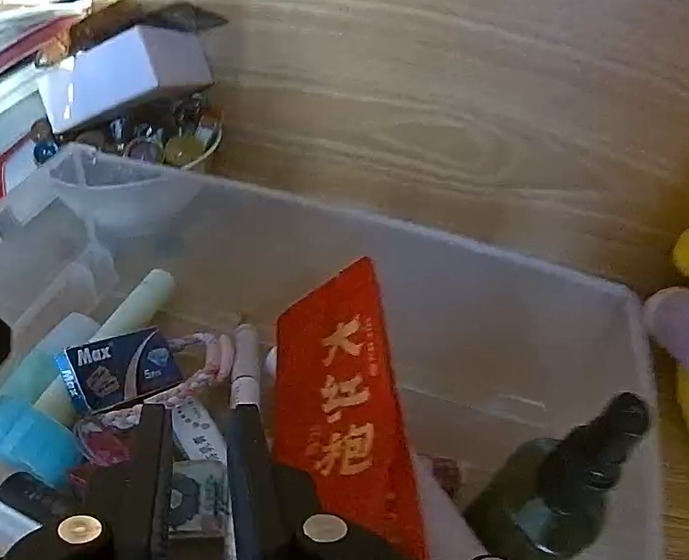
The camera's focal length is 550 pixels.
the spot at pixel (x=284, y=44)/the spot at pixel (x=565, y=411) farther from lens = The spot at pixel (x=284, y=44)
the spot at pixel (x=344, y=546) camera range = 7.4 cm
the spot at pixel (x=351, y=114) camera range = 30.9 cm
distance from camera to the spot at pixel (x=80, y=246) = 24.9 cm
